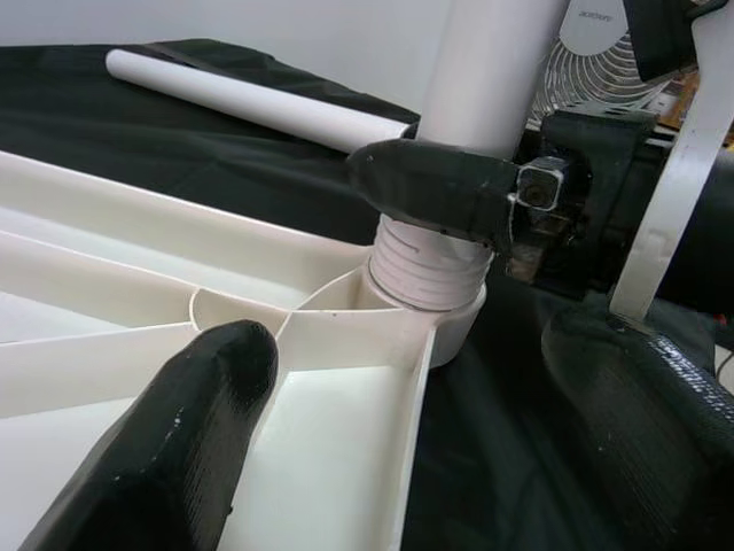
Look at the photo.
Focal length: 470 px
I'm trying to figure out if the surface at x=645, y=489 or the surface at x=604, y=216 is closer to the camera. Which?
The surface at x=645, y=489 is closer.
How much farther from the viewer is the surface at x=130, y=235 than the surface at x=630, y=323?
About 0.131m further away.
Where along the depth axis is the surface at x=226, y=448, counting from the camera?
Close to 0.074m.
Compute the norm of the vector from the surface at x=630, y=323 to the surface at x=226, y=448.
0.072m
